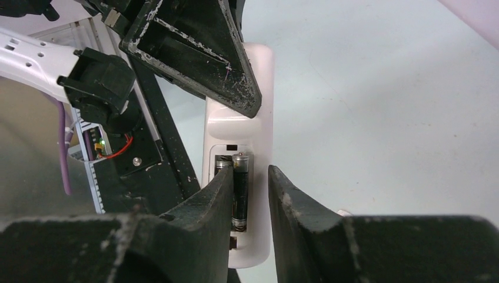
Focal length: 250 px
Along the gripper's forward direction, how far do the fingertips have left to the battery at (241, 157) in m? 0.009 m
